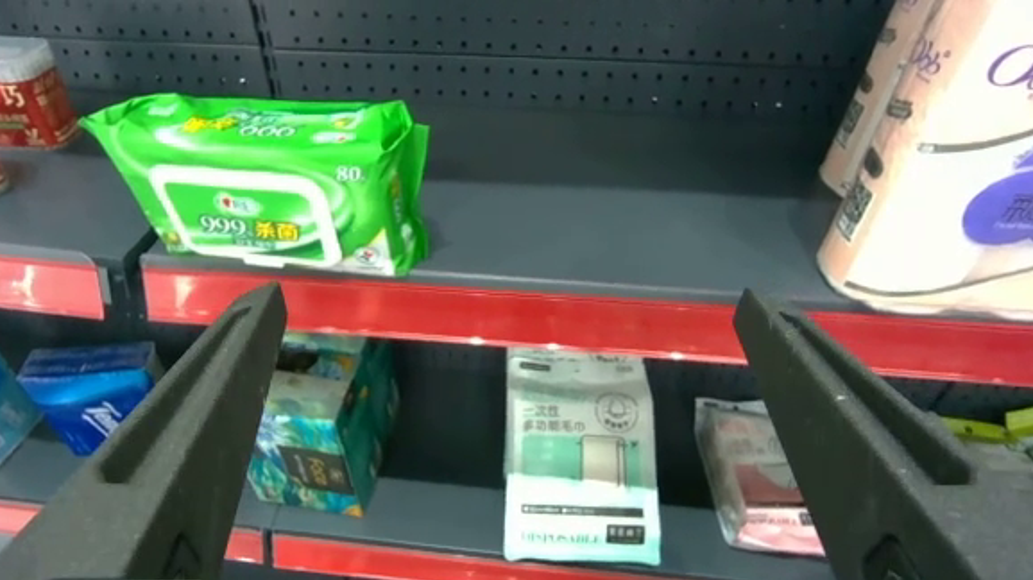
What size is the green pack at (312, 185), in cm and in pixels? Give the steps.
Physical span ≈ 17.3 cm
Endpoints: (126, 180), (419, 189)
Span in the image = sqrt((419 - 126)^2 + (189 - 180)^2) = 293 px
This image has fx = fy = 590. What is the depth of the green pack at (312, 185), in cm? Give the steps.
Depth = focal length * physical span / span in the image = 590 * 17.3 / 293 = 34.8 cm
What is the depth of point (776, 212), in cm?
45.5
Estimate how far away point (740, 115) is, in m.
0.555
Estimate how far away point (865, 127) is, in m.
0.429
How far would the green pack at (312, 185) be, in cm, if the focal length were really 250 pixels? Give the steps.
Depth = focal length * physical span / span in the image = 250 * 17.3 / 293 = 14.8 cm
